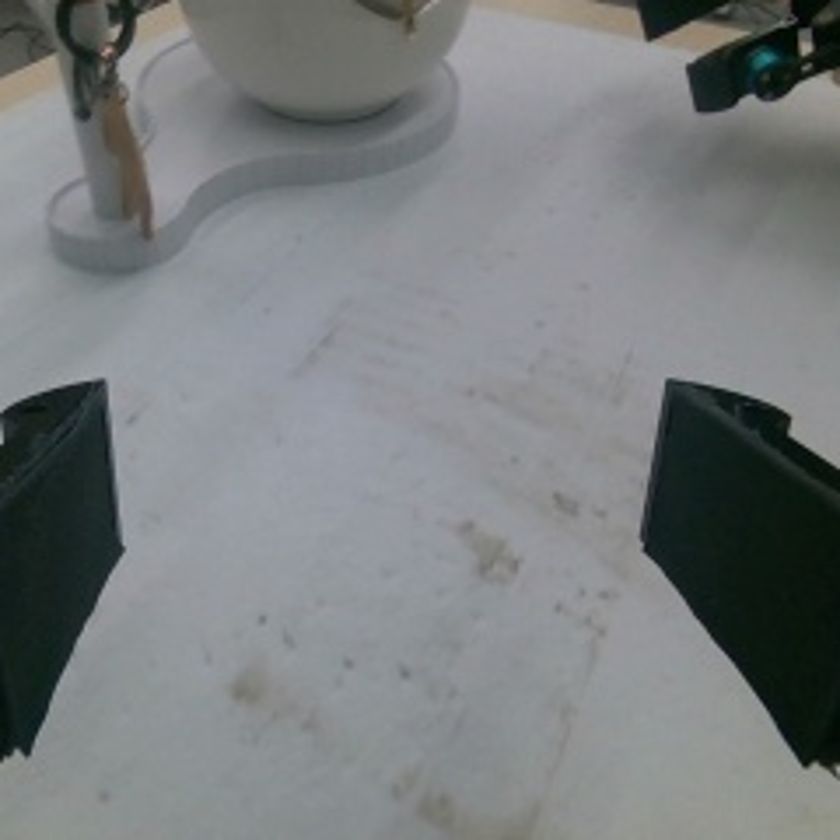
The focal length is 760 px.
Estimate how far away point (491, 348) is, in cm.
27.2
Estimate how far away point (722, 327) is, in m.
0.282
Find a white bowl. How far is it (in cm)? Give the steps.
Location: (323, 57)
Endpoints: (208, 61), (439, 61)
Apparent size = 439 − 208 = 231 px
Physical size ≈ 10.4 cm
Depth = focal length × physical size / apparent size = 760 × 10.4 / 231 = 34.2 cm
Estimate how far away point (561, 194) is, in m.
0.346
